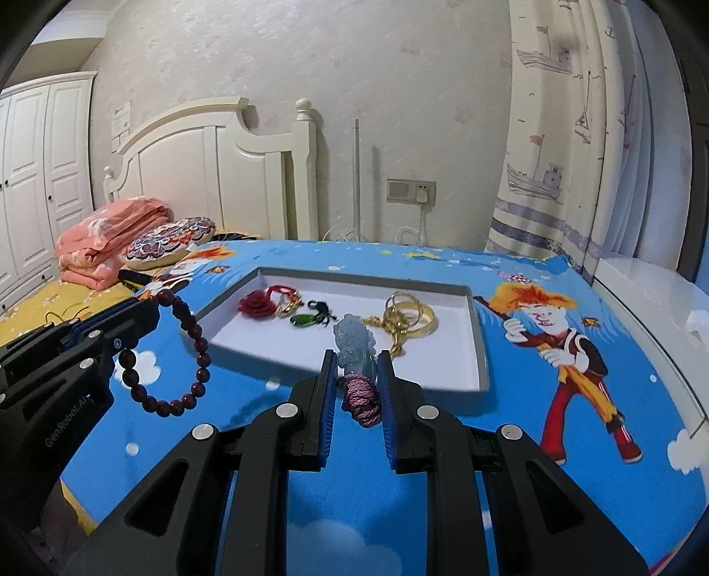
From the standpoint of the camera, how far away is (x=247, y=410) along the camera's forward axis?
0.198m

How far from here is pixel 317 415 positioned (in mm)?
76

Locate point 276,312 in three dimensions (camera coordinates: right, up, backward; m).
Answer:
(-0.094, -0.023, -0.311)

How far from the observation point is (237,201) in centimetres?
103.1

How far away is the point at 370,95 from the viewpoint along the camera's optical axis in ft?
2.569

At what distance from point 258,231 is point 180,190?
0.505 metres

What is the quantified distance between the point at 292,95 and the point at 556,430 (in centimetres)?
116.6

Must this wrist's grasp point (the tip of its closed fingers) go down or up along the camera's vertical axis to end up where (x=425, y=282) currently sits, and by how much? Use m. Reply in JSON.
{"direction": "up", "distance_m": 0.049}

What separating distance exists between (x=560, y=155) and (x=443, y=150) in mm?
436

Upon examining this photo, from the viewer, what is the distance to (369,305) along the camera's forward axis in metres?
0.334

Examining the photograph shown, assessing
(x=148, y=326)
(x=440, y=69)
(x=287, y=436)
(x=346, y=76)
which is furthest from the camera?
(x=346, y=76)

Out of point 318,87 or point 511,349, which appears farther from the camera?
point 318,87

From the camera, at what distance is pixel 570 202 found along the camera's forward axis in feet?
1.519

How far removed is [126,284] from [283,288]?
2.816 feet

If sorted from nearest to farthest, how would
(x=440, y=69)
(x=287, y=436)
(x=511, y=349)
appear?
(x=287, y=436)
(x=511, y=349)
(x=440, y=69)

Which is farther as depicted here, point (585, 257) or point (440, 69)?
point (440, 69)

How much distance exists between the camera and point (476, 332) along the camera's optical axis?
0.248 metres

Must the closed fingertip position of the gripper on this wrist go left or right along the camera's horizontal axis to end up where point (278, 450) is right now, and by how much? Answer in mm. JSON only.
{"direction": "left", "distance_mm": 21}

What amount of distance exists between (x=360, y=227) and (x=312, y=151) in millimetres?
342

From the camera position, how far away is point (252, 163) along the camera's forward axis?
937 millimetres

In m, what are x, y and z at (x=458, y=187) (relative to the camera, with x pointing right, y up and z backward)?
(0.363, 0.376, -0.876)

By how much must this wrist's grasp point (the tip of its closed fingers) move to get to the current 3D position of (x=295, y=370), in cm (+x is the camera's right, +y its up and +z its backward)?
(-5.0, -2.5, -7.7)

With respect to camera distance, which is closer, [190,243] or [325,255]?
[325,255]

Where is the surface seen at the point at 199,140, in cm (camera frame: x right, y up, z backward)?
(-69.3, 67.0, -92.2)

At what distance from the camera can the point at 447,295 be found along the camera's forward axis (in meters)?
0.324

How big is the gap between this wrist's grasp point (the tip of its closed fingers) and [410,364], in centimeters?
13.0
